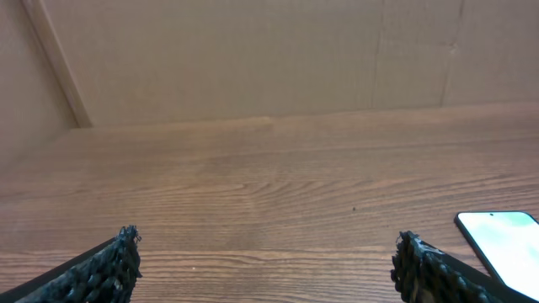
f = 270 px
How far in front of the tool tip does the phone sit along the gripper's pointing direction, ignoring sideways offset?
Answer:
0.147 metres.
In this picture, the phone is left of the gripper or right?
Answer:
Right.
